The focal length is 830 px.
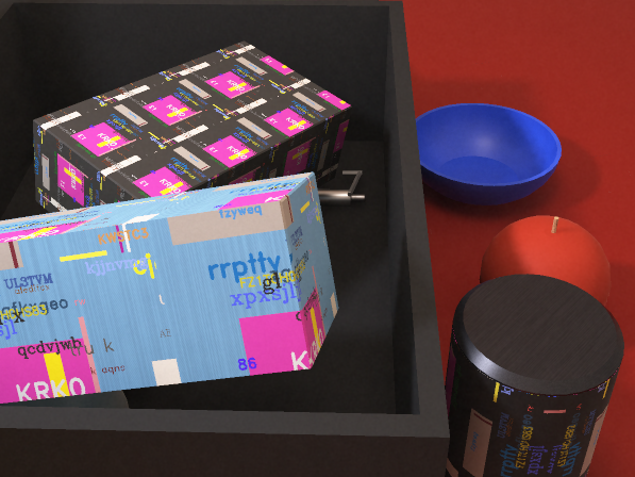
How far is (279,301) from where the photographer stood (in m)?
0.32

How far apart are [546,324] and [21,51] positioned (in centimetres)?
46.2

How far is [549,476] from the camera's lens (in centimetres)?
37.5

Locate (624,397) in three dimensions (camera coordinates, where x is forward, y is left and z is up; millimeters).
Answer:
(475, -175, -91)

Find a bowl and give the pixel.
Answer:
(485,152)

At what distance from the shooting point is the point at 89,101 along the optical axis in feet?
1.60

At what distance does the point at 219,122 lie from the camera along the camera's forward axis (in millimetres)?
496

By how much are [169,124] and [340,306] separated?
15.6cm

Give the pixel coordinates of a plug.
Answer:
[338,197]

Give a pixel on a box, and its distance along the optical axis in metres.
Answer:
[189, 132], 0.483 metres

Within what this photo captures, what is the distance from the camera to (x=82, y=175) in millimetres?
456

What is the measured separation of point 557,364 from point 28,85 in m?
0.48

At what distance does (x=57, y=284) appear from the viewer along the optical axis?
33.2 cm

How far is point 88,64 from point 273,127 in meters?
0.22

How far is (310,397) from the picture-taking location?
47.3 centimetres

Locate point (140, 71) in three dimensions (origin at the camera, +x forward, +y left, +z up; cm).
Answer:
(65.3, 13.8, 13.0)

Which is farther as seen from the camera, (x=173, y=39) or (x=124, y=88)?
(x=173, y=39)

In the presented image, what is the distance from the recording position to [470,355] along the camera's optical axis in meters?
0.36
